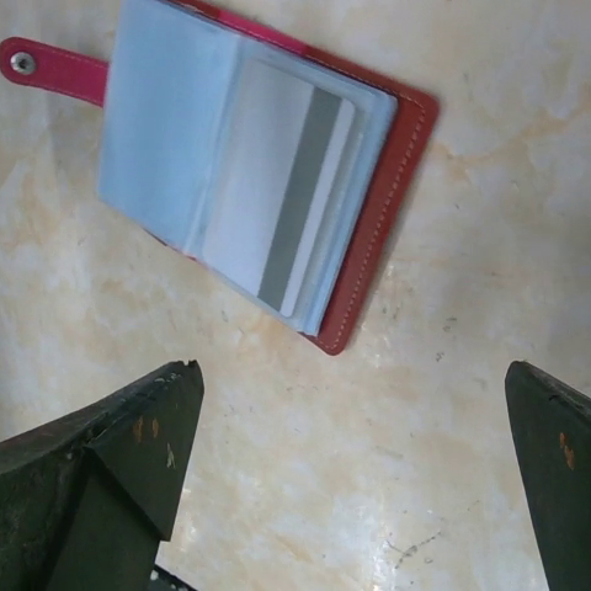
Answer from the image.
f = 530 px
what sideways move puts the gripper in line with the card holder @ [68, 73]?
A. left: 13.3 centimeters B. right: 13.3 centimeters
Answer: A
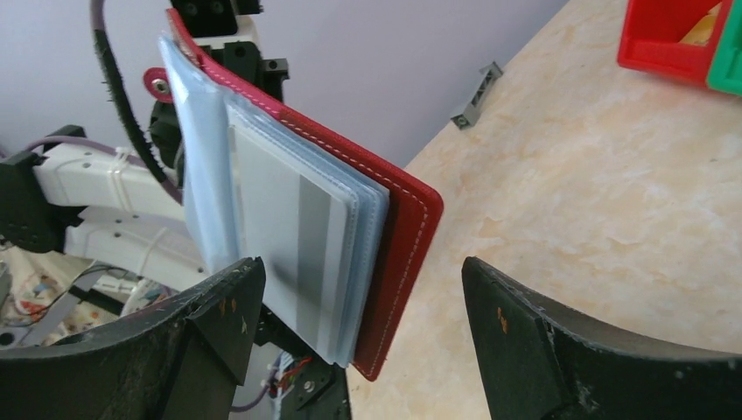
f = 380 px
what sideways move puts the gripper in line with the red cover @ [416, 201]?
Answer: right: 1.6 centimeters
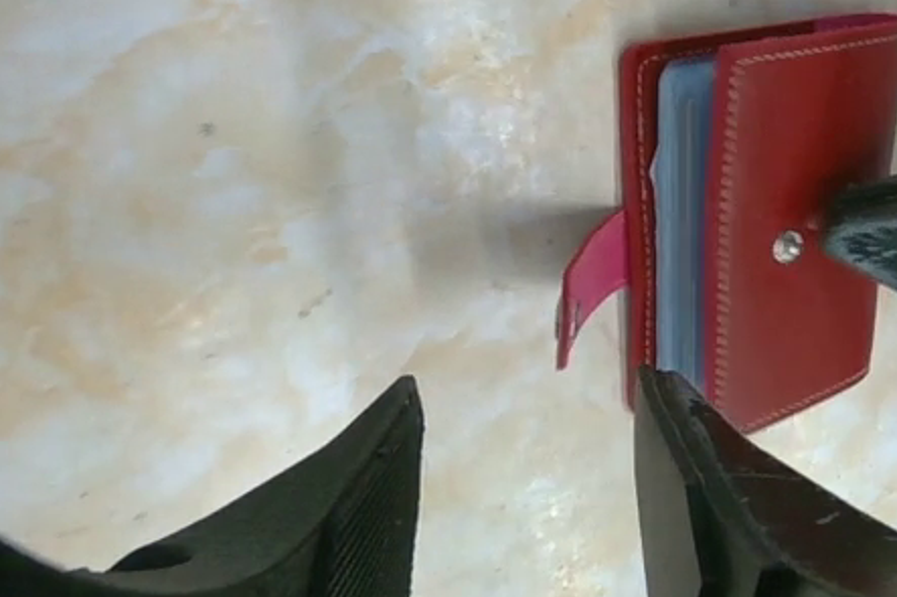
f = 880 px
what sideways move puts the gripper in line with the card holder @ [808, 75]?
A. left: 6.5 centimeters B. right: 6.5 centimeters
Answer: B
